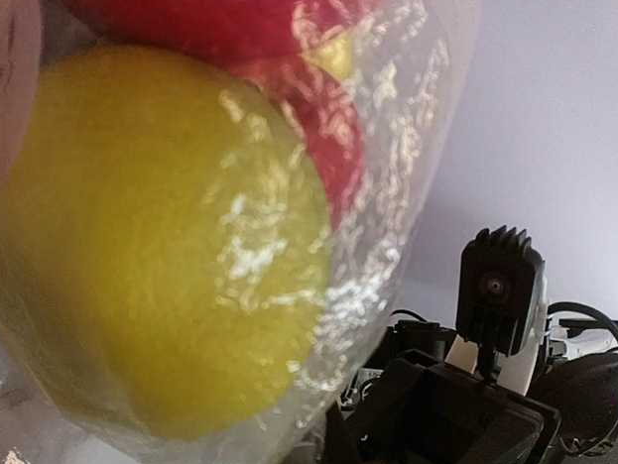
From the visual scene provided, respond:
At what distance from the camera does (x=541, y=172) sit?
484 mm

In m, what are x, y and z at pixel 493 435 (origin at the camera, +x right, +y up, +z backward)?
(0.076, -0.084, -0.106)

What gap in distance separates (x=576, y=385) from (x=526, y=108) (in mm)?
481

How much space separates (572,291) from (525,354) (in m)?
0.572

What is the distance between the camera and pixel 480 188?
1.736 ft

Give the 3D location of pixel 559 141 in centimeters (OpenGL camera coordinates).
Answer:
(43.5, 16.0, -45.6)

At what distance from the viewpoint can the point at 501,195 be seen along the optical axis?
1.705 ft

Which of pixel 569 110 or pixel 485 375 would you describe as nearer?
pixel 485 375

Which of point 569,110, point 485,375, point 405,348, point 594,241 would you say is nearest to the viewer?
point 485,375

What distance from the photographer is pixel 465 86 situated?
0.486 m

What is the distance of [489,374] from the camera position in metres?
0.142

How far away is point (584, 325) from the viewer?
1.201ft

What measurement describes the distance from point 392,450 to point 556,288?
586 millimetres

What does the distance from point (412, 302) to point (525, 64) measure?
0.495 m

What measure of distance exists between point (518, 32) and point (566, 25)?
0.103m

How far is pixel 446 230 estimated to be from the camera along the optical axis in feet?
1.867

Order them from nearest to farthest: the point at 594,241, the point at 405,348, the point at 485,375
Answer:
the point at 485,375
the point at 405,348
the point at 594,241

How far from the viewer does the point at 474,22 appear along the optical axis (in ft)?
1.445

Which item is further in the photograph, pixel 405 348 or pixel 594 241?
pixel 594 241

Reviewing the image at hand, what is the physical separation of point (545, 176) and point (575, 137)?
9.7cm

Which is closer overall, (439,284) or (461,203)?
(461,203)

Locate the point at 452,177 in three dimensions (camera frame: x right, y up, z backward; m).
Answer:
(0.248, 0.094, -0.539)

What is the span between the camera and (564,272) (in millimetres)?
514
